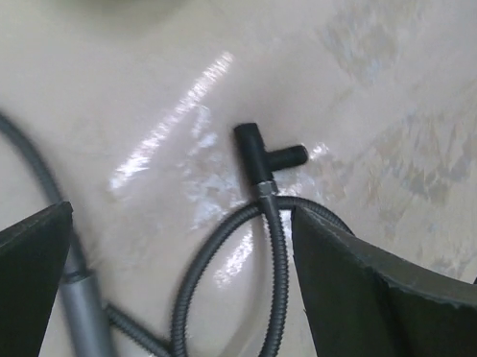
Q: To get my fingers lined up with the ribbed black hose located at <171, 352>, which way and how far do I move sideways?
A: left: 1.6 cm
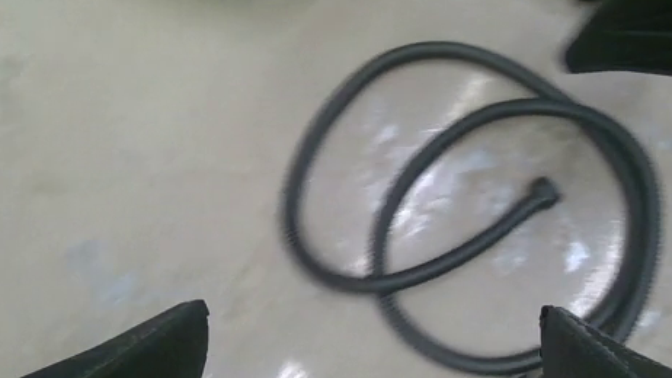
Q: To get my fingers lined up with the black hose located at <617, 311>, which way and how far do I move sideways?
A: right: 16.3 cm
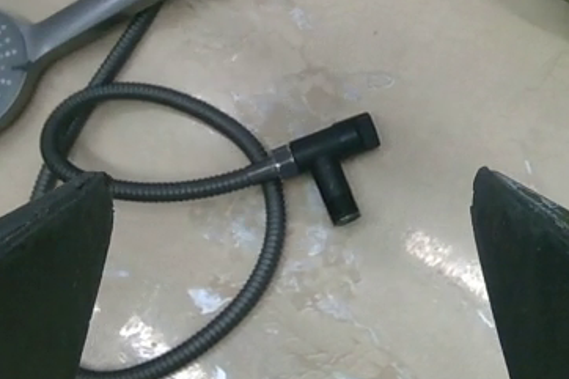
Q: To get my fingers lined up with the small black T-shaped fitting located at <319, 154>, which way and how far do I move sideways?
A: right: 1.7 cm
